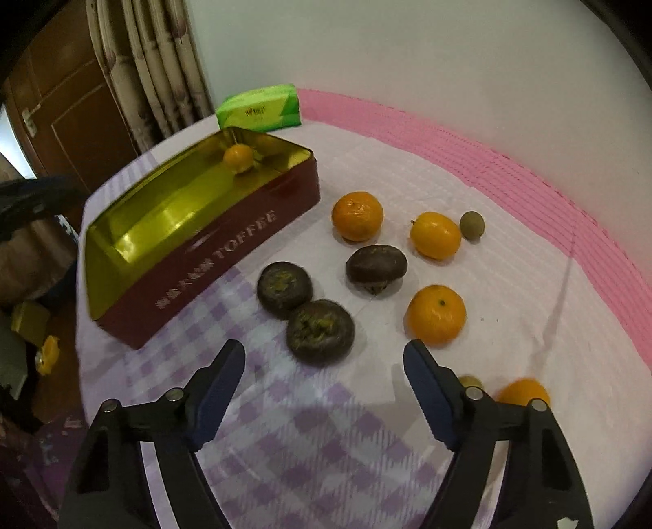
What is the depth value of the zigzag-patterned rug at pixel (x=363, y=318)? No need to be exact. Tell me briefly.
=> This photo doesn't show any zigzag-patterned rug.
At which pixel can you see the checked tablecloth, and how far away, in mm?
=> (x=318, y=439), 123 millimeters
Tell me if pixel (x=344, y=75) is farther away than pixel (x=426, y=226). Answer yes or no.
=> Yes.
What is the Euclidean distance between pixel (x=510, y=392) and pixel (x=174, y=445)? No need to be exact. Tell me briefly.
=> Straight line: 163 millimeters.
